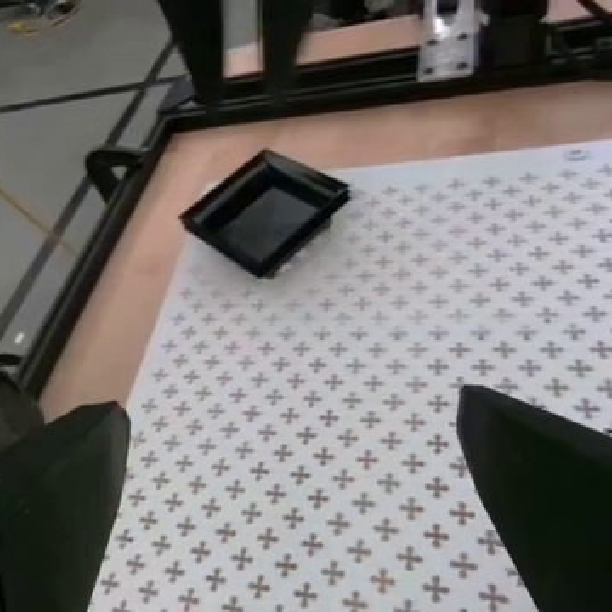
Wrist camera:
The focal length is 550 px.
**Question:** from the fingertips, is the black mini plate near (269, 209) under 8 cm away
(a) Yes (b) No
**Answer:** (b) No

